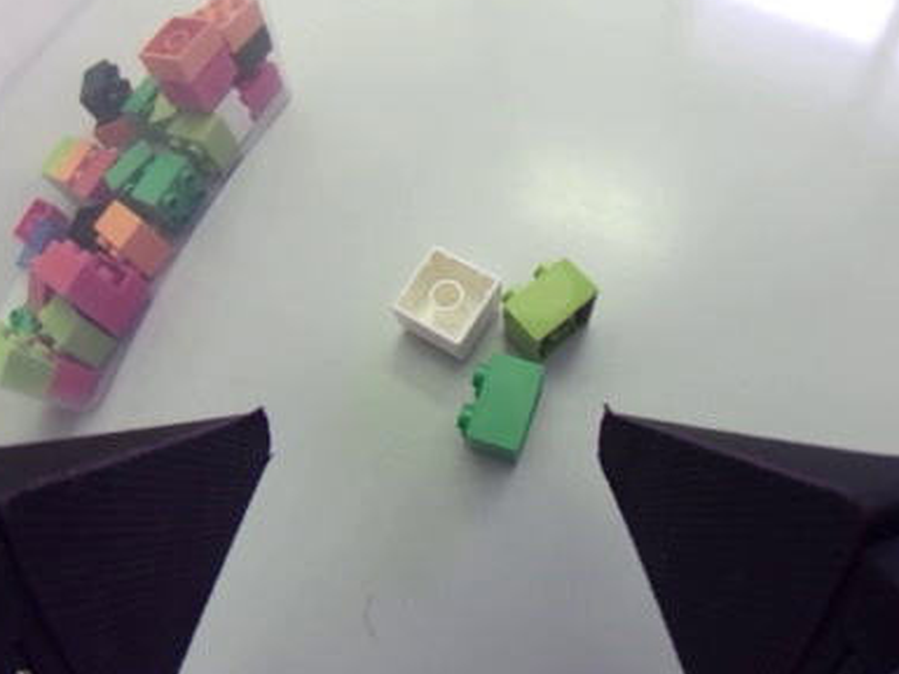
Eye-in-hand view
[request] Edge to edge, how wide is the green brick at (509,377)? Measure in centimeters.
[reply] about 2 centimeters
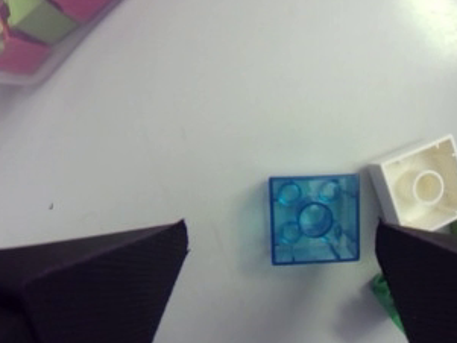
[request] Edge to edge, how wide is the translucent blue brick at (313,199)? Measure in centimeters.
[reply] about 3 centimeters
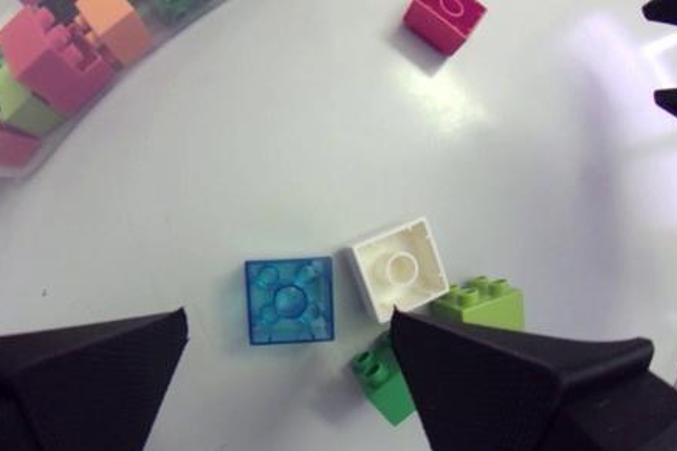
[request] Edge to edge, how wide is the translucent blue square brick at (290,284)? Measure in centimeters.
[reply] about 3 centimeters
